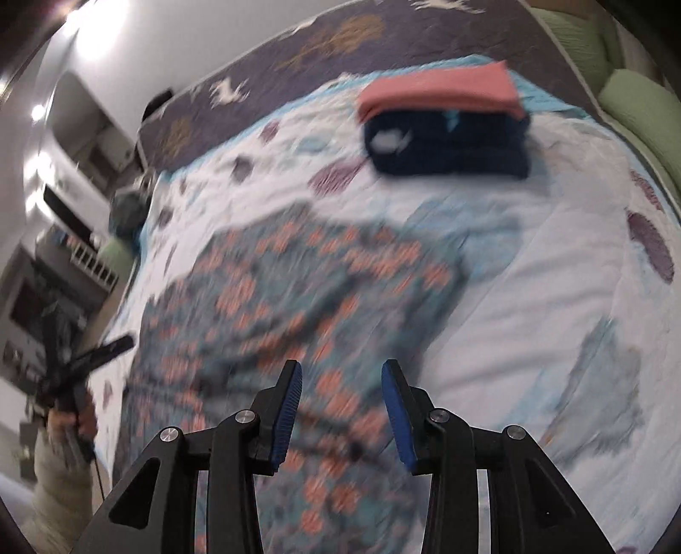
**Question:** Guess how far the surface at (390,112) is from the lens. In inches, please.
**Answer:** 9.0 inches

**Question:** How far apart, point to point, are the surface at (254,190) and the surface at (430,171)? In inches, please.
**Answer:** 13.5 inches

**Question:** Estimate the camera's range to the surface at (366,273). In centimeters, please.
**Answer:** 21.1 centimeters

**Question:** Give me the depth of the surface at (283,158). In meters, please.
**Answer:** 0.628 meters

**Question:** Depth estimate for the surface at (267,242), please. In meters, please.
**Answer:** 0.302 meters

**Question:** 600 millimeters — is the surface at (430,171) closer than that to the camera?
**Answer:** Yes

